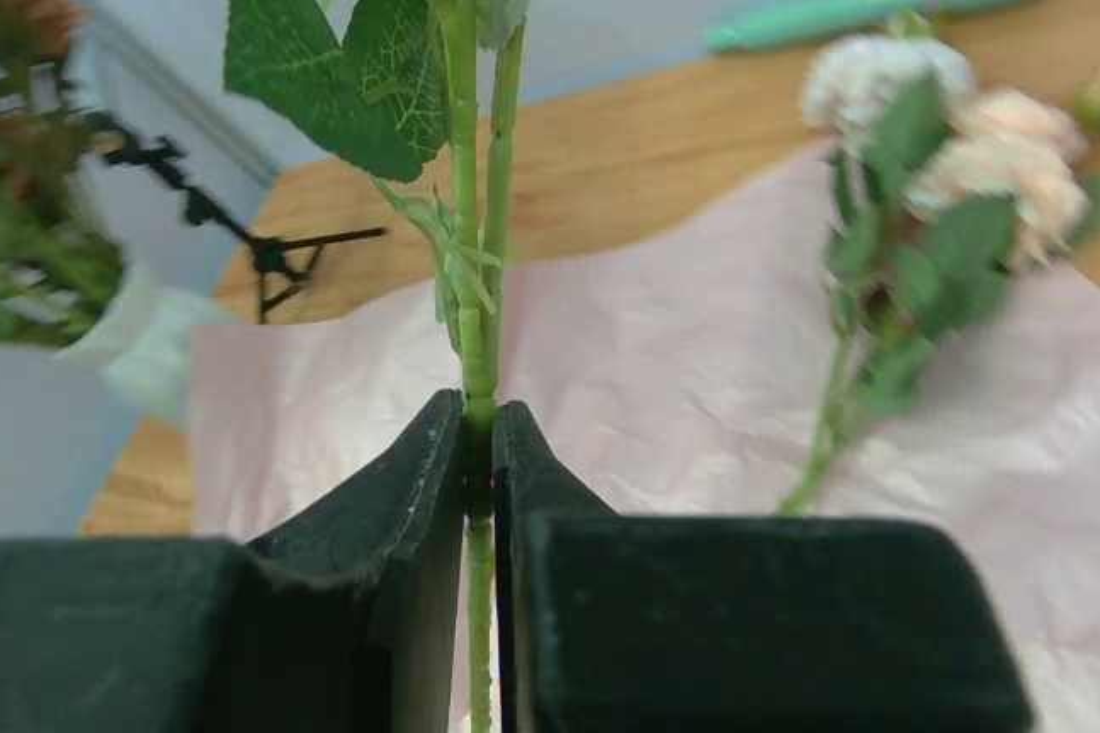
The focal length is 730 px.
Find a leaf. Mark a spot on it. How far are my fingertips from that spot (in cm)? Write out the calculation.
Where the fingertips would meet: at (480, 409), depth ~ 14.9 cm
Leaf: at (383, 45), depth ~ 11.5 cm
Ahead = object depth - fingertip depth = 11.5 - 14.9 = -3.4 cm
Right of the fingertips ~ -1.4 cm
Down from the fingertips ~ -6.2 cm
Straight-line distance = sqrt(ahead**2 + right**2 + down**2) = sqrt((-3.4)**2 + (-1.4)**2 + (-6.2)**2) = 7.2 cm
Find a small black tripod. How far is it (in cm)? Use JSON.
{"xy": [118, 147], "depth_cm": 59.7}
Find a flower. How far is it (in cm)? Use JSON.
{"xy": [1005, 111], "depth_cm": 37.8}
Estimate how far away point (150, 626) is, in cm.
3.2
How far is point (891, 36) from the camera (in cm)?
48.6
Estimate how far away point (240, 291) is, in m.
0.862
